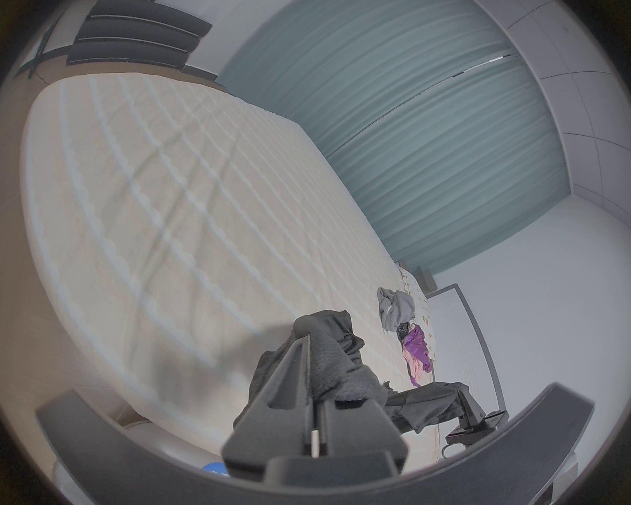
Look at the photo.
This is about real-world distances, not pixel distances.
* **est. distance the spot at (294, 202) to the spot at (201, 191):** 282 mm.
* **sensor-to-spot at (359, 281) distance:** 621 mm.
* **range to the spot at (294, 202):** 503 mm.
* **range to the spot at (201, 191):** 260 mm.
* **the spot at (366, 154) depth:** 1389 mm.
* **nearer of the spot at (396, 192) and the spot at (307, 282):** The spot at (307, 282).
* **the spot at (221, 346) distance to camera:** 186 mm.
